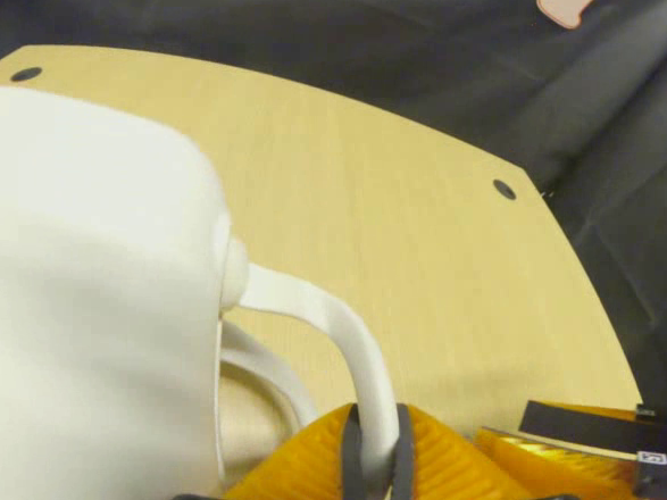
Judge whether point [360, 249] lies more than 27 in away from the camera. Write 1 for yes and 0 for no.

0

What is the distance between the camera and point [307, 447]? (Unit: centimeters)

About 10.4 cm

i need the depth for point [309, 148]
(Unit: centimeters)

About 49.5 cm

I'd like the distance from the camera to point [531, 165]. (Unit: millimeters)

About 951 mm

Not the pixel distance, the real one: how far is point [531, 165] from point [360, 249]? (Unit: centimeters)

About 84.4 cm

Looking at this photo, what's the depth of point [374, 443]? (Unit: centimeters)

About 10.7 cm

